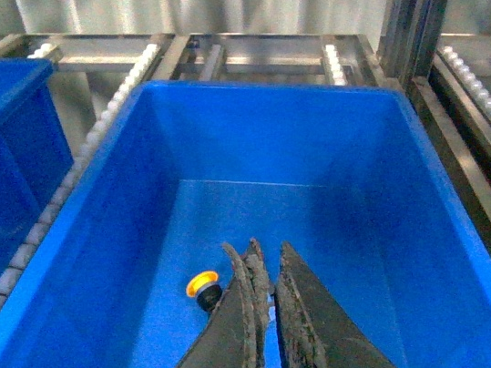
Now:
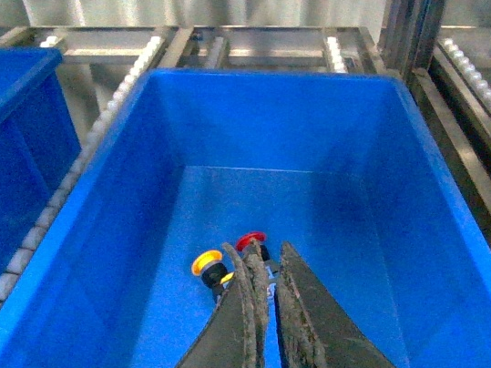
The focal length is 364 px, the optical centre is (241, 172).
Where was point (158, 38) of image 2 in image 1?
[154, 46]
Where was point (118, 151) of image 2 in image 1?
[110, 168]
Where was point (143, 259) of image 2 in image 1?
[136, 277]
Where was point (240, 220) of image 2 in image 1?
[236, 236]
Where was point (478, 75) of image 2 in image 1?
[479, 83]
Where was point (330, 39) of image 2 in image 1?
[328, 47]
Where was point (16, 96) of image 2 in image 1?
[5, 109]
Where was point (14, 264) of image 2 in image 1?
[1, 285]
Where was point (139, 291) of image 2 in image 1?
[132, 312]
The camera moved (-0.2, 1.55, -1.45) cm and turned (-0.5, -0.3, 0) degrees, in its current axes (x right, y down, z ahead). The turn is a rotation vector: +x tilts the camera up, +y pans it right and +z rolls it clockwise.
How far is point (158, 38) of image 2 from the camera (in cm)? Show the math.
Match in image 1: (154, 46)
Lens distortion: small
Without the rotation = (154, 46) rotated by (0.5, 0.3, 0) degrees = (156, 43)
Disparity in y = 43 - 38 = 5 px, too small to triangulate
Depth by eye: about 92.2 cm
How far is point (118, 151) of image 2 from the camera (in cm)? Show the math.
Match in image 1: (110, 168)
Lens distortion: small
Without the rotation = (110, 168) rotated by (0.5, 0.3, 0) degrees = (112, 165)
Disparity in y = 165 - 151 = 14 px
Pixels from centre = 165 - 172 = -7 px
Depth = (focal length * move down - pixels from centre * move ahead) / disparity = (364 * 1.55 - (-7) * (-1.45)) / 14 = (564.2 - 10.15) / 14 = 554.05 / 14 = 39.6 cm
